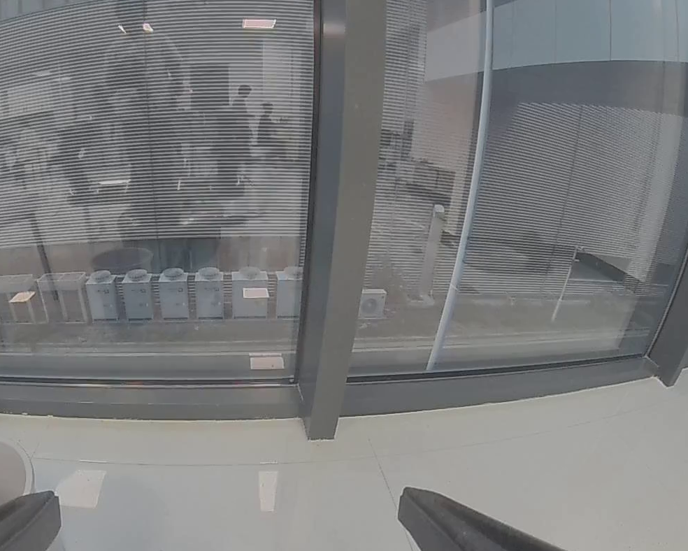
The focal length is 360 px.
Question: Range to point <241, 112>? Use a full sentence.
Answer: As far as I can tell, point <241, 112> is 0.659 meters from the camera.

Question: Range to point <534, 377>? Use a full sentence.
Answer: As far as I can tell, point <534, 377> is 1.103 meters from the camera.

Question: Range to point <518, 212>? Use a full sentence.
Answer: As far as I can tell, point <518, 212> is 0.966 meters from the camera.

